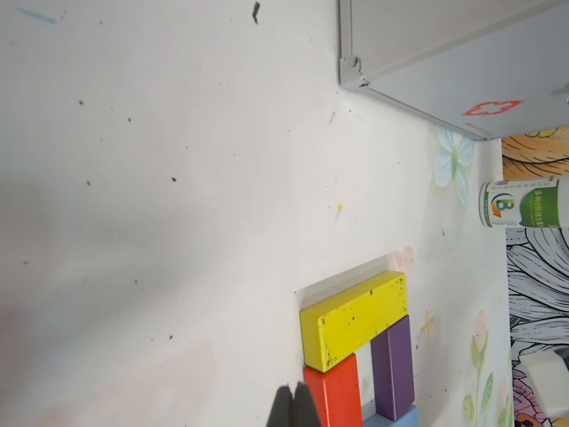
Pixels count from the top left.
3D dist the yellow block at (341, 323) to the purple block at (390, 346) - 2.2 inches
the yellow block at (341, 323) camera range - 6.7 inches
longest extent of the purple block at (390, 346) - 2.4 inches
